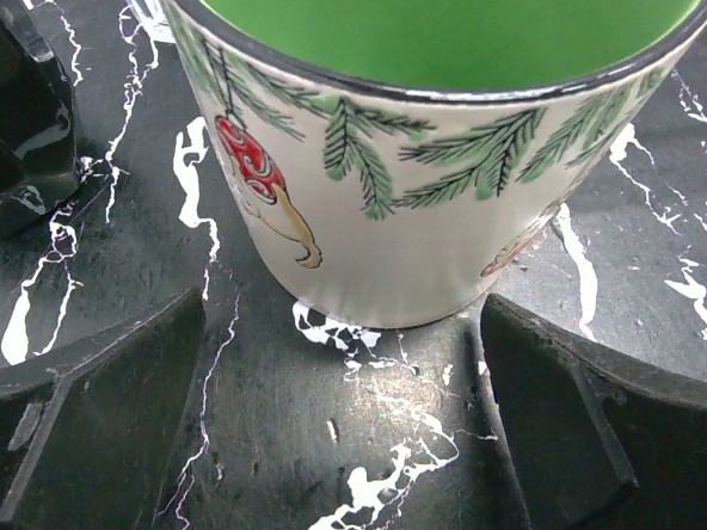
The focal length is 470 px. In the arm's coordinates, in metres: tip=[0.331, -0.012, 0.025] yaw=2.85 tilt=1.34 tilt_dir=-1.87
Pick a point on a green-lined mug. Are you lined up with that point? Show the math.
Green-lined mug: at (407, 111)
Spot straight below the gripper: (339, 306)
Offset right in the image ≈ 0.009 m
Offset up in the image ≈ -0.008 m (as if seen from straight overhead; perspective puts the point's pixel above the landing spot)
Image right, in the arm's axes = (cos(yaw), sin(yaw)) = (cos(2.85), sin(2.85)) = (-0.958, 0.287)
Image up, in the arm's axes = (-sin(yaw), cos(yaw)) = (-0.287, -0.958)
Move = offset right * image right + offset up * image up = 0.009 * (-0.958, 0.287) + (-0.008) * (-0.287, -0.958) = (-0.006, 0.010) m
New position = tip + move = (0.331, -0.012) + (-0.006, 0.010) = (0.325, -0.002) m
Length of the move = sqrt((-0.006)^2 + 0.010^2) = 0.012 m
Lined up (within 0.02 m)? 0.012 < 0.02, so yes
